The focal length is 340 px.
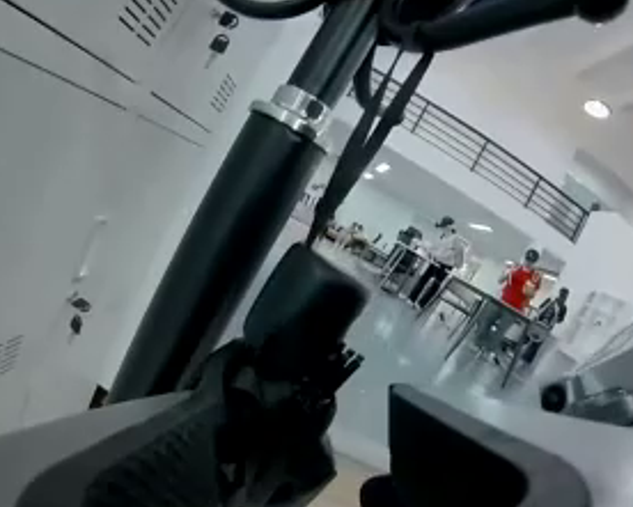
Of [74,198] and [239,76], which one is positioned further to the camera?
[239,76]

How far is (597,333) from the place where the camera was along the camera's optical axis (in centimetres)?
502.2

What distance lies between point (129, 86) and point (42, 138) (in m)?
0.116

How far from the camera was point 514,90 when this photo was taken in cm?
531.0

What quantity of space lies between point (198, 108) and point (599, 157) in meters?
7.655

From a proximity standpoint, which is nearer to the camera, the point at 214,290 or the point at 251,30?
the point at 214,290

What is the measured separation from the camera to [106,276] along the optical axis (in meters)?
0.509

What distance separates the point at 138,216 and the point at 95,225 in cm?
11.0

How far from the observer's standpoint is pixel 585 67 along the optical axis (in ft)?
14.494

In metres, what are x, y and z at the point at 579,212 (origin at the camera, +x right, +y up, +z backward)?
(5.292, 0.747, -6.046)

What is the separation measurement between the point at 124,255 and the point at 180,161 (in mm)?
187

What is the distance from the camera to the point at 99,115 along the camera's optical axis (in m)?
0.301

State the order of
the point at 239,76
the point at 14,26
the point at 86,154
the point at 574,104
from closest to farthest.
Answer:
the point at 14,26
the point at 86,154
the point at 239,76
the point at 574,104

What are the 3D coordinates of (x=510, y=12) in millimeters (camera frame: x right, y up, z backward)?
(70, 84, -97)

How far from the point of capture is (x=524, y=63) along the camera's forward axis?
495.7 cm

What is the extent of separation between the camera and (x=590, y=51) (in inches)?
161.47

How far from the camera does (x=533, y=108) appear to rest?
5384 millimetres
